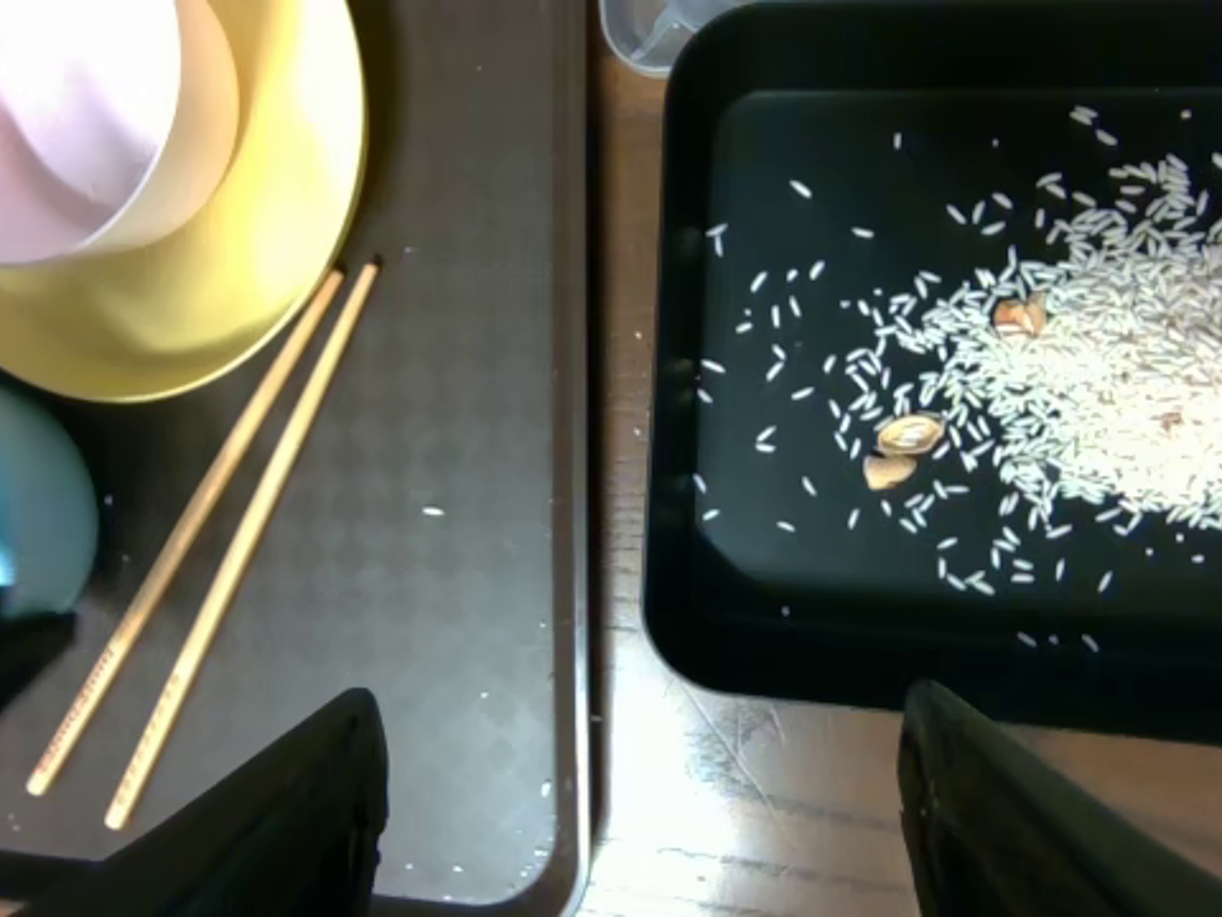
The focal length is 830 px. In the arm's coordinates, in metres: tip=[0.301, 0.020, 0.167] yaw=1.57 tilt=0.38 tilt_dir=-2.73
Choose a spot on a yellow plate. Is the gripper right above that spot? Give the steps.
Yellow plate: at (120, 327)
Spot straight below the gripper: (715, 520)
Error right in the picture ≈ -0.212 m
Error up in the picture ≈ 0.063 m
Picture right, in the arm's axes = (cos(yaw), sin(yaw)) = (cos(1.57), sin(1.57)) = (0.001, 1.000)
Picture up, in the arm's axes = (-sin(yaw), cos(yaw)) = (-1.000, 0.001)
Move = error right * picture right + error up * picture up = -0.212 * (0.001, 1.000) + 0.063 * (-1.000, 0.001) = (-0.063, -0.212) m
Goal = tip + move = (0.301, 0.020) + (-0.063, -0.212) = (0.238, -0.192) m
Length of the move = sqrt((-0.063)^2 + (-0.212)^2) = 0.221 m
Lined up (within 0.02 m)? 0.221 >= 0.02, so no
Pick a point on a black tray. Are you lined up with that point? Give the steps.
Black tray: at (813, 615)
Spot straight below the gripper: (715, 520)
Error right in the picture ≈ 0.032 m
Error up in the picture ≈ -0.030 m
Picture right, in the arm's axes = (cos(yaw), sin(yaw)) = (cos(1.57), sin(1.57)) = (0.001, 1.000)
Picture up, in the arm's axes = (-sin(yaw), cos(yaw)) = (-1.000, 0.001)
Move = error right * picture right + error up * picture up = 0.032 * (0.001, 1.000) + (-0.030) * (-1.000, 0.001) = (0.030, 0.032) m
Goal = tip + move = (0.301, 0.020) + (0.030, 0.032) = (0.331, 0.052) m
Length of the move = sqrt(0.030^2 + 0.032^2) = 0.044 m
Lined up (within 0.02 m)? 0.044 >= 0.02, so no
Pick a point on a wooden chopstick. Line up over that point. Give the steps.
Wooden chopstick: at (268, 390)
Spot straight below the gripper: (715, 520)
Error right in the picture ≈ -0.156 m
Error up in the picture ≈ 0.041 m
Picture right, in the arm's axes = (cos(yaw), sin(yaw)) = (cos(1.57), sin(1.57)) = (0.001, 1.000)
Picture up, in the arm's axes = (-sin(yaw), cos(yaw)) = (-1.000, 0.001)
Move = error right * picture right + error up * picture up = -0.156 * (0.001, 1.000) + 0.041 * (-1.000, 0.001) = (-0.041, -0.156) m
Goal = tip + move = (0.301, 0.020) + (-0.041, -0.156) = (0.260, -0.136) m
Length of the move = sqrt((-0.041)^2 + (-0.156)^2) = 0.161 m
Already lined up (within 0.02 m)? 0.161 >= 0.02, so no
